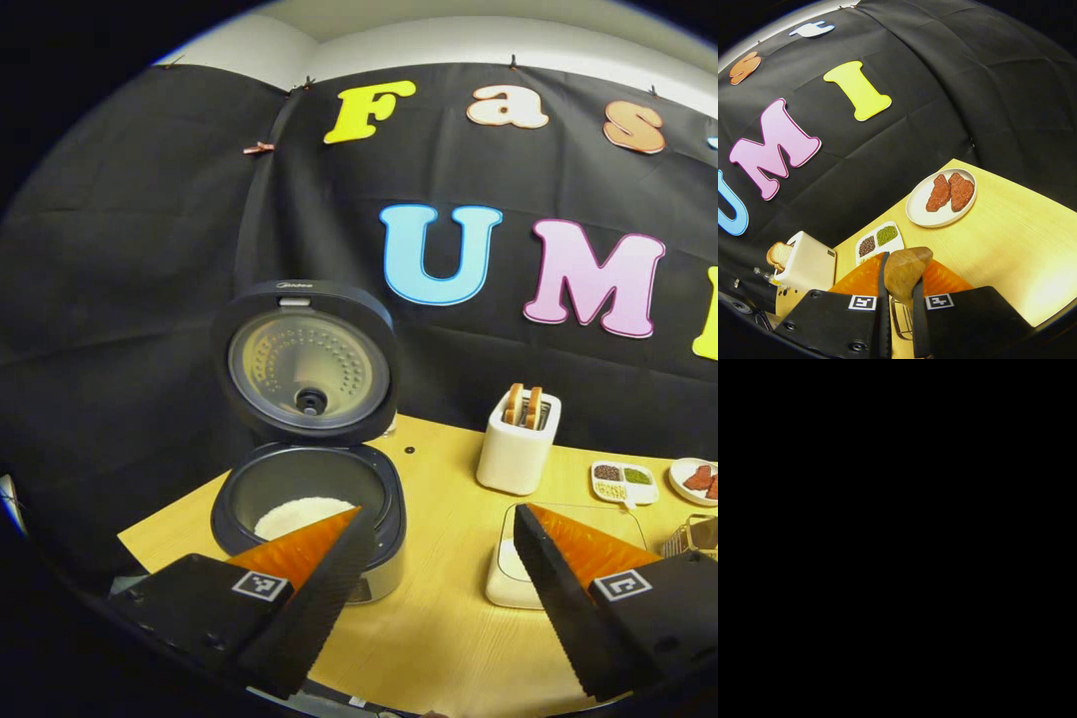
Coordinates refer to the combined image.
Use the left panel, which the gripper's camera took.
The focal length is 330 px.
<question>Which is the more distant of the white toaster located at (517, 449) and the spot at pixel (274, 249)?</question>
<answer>the spot at pixel (274, 249)</answer>
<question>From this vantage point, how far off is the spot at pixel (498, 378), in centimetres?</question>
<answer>75.8 centimetres</answer>
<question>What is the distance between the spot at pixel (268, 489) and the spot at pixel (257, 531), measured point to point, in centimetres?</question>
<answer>7.4 centimetres</answer>
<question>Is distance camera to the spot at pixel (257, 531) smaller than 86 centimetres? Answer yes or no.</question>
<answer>yes</answer>
